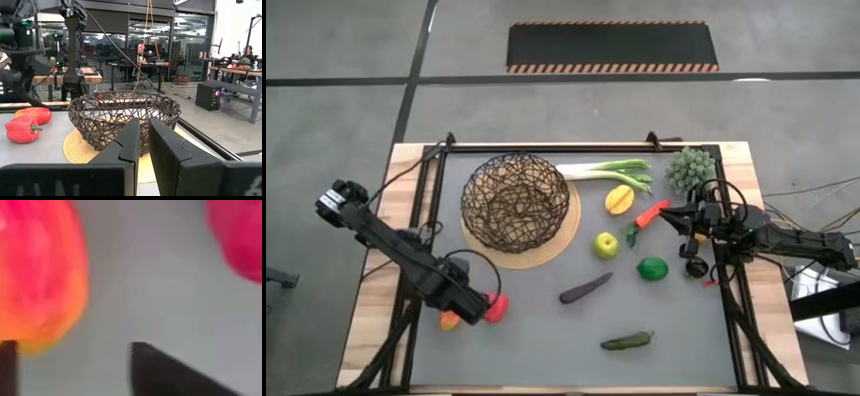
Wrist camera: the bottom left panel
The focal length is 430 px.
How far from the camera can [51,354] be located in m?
0.229

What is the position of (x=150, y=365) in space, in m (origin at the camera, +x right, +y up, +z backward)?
(0.004, -0.014, -0.094)

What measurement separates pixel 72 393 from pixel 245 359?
3.63 inches

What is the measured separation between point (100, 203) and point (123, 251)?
2.5 cm

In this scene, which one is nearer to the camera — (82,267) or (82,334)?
(82,267)

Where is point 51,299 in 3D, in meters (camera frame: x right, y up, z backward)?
(-0.029, 0.000, -0.157)

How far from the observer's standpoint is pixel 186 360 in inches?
9.35

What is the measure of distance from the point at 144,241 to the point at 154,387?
0.120 metres

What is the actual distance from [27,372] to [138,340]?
0.207ft

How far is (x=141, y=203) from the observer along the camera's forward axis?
0.193m

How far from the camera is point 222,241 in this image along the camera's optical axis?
16.0 cm

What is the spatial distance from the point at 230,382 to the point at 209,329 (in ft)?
0.117

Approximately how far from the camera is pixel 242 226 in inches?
5.89

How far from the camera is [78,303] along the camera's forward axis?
0.543 feet

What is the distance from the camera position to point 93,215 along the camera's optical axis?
19.4 cm

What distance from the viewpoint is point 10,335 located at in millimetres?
167

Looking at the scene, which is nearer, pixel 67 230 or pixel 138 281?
pixel 67 230

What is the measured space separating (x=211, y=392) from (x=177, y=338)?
0.487 ft

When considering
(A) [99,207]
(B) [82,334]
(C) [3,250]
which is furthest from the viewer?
(B) [82,334]

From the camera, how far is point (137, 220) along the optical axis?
19.8 cm

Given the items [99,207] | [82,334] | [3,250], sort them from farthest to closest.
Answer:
[82,334], [99,207], [3,250]

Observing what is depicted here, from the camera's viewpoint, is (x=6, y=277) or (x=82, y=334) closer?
(x=6, y=277)

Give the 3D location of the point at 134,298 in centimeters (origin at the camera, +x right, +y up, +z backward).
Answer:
(0.1, 0.0, -21.7)
